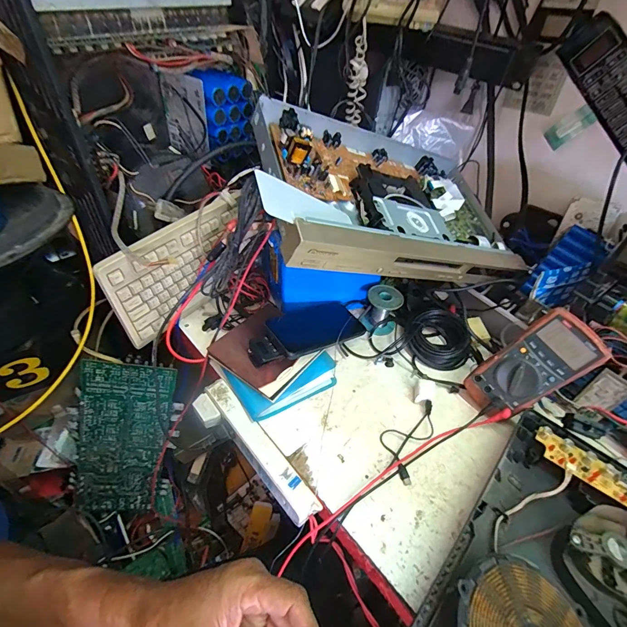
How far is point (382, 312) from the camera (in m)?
0.605
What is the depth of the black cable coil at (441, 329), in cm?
59.9
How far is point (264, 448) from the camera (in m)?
0.469
